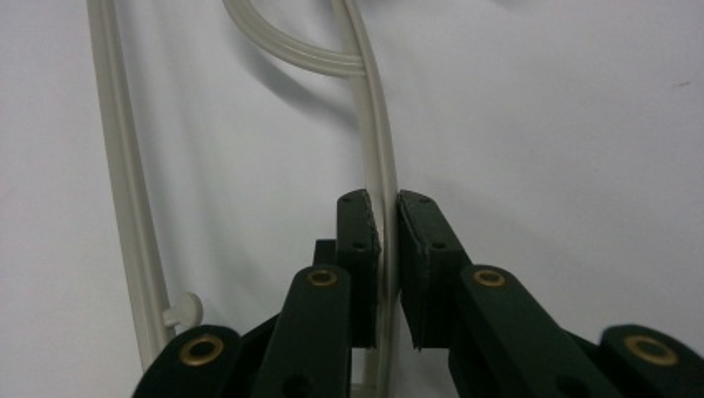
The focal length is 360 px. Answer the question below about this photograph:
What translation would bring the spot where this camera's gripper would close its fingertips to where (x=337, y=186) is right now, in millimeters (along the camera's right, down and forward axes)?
(-14, -11, 20)

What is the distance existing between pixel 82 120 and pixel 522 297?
0.609ft

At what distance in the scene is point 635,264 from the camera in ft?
0.36

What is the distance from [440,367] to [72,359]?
0.12 m

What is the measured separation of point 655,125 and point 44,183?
0.24 m

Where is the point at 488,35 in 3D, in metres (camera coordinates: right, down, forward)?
(0.055, -0.065, 0.143)

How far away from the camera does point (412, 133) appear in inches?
5.30

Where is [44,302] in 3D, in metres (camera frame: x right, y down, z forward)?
(-0.114, 0.039, 0.133)

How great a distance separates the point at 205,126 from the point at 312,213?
61 millimetres

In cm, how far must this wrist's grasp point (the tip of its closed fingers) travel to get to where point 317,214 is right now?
2.7

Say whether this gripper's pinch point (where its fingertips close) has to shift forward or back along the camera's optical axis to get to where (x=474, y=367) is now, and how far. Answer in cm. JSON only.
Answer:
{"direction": "back", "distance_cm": 5.0}

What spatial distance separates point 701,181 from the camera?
0.376ft

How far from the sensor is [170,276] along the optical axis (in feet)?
0.43

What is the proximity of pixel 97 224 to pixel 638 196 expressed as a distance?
19.5cm

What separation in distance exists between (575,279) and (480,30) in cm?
10.0

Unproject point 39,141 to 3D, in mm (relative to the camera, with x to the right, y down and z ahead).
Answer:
(-138, -25, 159)

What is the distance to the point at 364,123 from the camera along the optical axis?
0.10m

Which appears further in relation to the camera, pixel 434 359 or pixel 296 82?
pixel 296 82

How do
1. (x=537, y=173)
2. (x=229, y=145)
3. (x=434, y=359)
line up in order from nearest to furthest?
(x=434, y=359)
(x=537, y=173)
(x=229, y=145)

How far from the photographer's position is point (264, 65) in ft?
0.51

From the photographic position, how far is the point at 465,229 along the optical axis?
12.0 centimetres

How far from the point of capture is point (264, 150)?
141 millimetres

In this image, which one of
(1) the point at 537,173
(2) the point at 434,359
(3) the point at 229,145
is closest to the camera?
(2) the point at 434,359

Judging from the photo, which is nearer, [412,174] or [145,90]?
[412,174]

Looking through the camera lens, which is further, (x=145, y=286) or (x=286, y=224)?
(x=286, y=224)

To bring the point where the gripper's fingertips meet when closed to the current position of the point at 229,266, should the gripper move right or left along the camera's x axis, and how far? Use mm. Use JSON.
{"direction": "left", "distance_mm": 52}

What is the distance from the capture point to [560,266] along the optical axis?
4.43 inches
